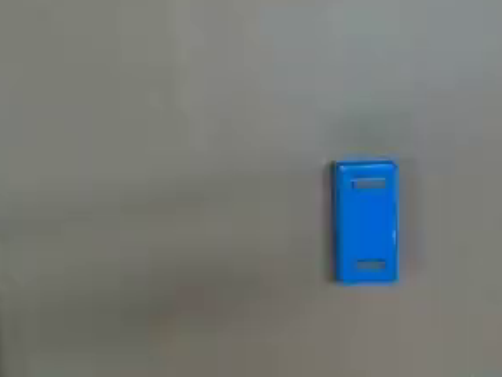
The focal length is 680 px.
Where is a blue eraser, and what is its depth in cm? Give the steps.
Location: (363, 182)
Edge pixels: (365, 159), (365, 281)
Size in pixels = 281 - 159 = 122 px
Physical size ≈ 10.9 cm
Depth = focal length * physical size / size in pixels = 680 * 10.9 / 122 = 60.8 cm
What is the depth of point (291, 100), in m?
0.610
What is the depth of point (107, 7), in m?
0.594
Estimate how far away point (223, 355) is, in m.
0.627
